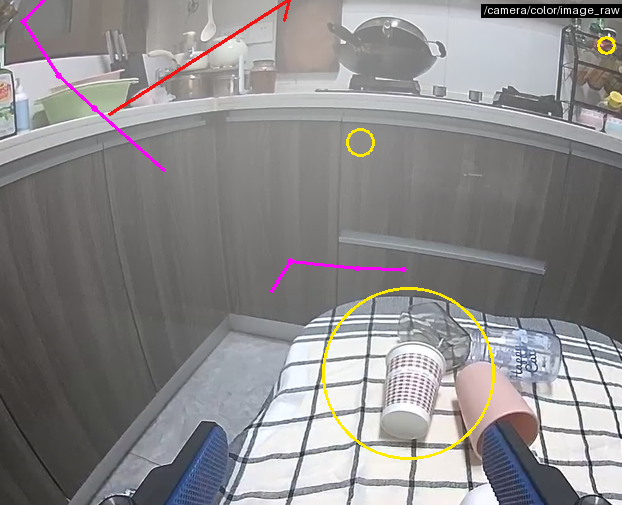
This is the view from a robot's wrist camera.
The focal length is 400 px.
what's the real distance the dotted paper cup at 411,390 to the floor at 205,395 0.900 meters.
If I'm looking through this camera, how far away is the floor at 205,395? 1.116 meters.
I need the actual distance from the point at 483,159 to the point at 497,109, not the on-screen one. 0.137 meters.
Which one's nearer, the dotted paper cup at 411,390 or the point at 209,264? The dotted paper cup at 411,390.
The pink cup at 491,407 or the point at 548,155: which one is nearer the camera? The pink cup at 491,407.
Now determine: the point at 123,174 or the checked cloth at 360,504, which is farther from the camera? The point at 123,174.
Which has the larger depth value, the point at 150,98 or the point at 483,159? The point at 150,98.
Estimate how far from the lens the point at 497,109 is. 0.837 meters.
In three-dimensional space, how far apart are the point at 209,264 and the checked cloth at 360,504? 0.983 meters.
